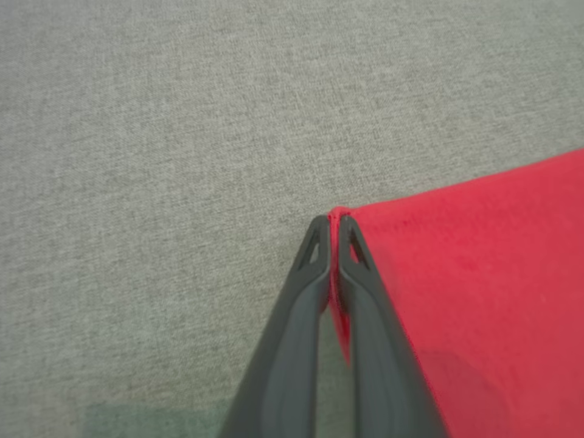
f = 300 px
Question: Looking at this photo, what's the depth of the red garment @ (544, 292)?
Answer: About 10.4 cm.

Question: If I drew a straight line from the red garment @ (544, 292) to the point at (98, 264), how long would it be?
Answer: About 17.2 cm.

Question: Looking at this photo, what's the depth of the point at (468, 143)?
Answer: About 12.3 cm.

